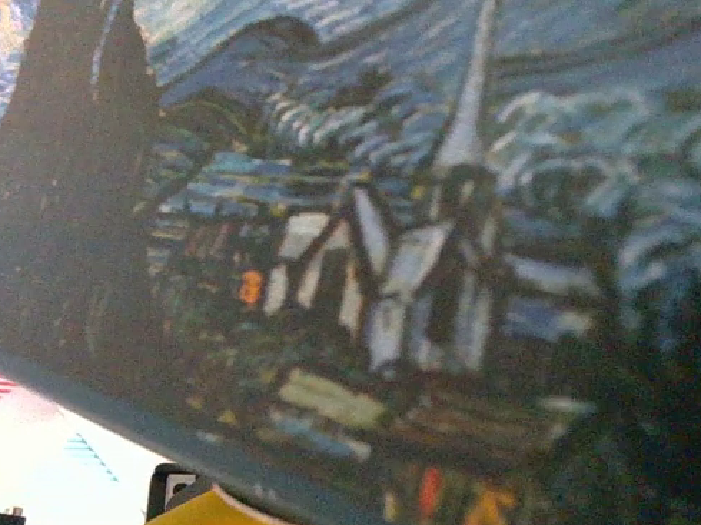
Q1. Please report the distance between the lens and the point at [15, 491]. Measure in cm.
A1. roughly 65.5cm

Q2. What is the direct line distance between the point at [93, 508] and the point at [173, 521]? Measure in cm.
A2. roughly 74.5cm

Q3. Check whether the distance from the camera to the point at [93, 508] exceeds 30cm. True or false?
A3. true

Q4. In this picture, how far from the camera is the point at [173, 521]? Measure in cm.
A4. roughly 6.9cm

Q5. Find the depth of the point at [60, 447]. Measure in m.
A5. roughly 0.697m

